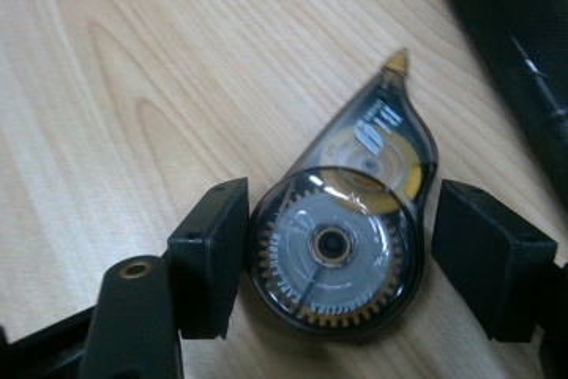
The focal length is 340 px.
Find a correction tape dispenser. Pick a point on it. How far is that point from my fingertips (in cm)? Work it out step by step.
Where the fingertips would meet: pixel (335, 215), depth ≈ 11.2 cm
Correction tape dispenser: pixel (346, 237), depth ≈ 8.2 cm
Forward = object depth - fingertip depth = 8.2 - 11.2 = -3.0 cm
Right of the fingertips ≈ 0.0 cm
Down from the fingertips ≈ 0.3 cm
Distance = √(forward² + right² + down²) = √((-3.0)² + 0.0² + 0.3²) = 3.0 cm
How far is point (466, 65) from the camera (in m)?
0.14
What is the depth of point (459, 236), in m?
0.08
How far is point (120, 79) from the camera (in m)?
0.13
